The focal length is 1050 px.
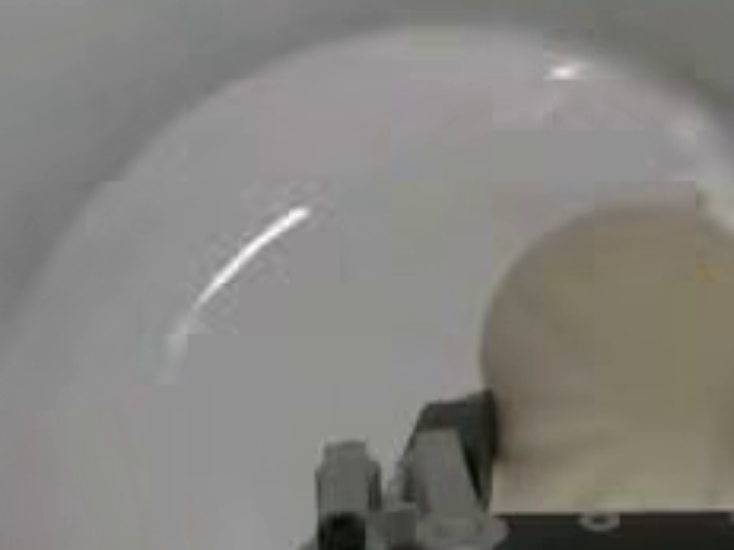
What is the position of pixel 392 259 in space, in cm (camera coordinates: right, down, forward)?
(1.1, -0.6, 39.2)

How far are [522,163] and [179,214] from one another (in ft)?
0.40

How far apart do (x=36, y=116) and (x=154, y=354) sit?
0.09m

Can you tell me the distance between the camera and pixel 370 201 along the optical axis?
38.9 centimetres

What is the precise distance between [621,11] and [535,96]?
2.27 inches

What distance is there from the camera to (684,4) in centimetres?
39.8

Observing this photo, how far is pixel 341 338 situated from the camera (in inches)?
15.50

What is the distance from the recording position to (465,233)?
1.289ft

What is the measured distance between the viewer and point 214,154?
369mm

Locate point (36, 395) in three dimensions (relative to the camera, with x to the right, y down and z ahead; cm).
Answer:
(-10.3, 3.8, 37.6)

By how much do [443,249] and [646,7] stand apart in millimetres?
125

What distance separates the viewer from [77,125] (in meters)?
0.39

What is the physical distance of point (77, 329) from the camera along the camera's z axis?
0.38 metres

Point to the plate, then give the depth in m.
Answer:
(185,433), 0.391 m

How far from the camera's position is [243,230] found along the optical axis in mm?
385
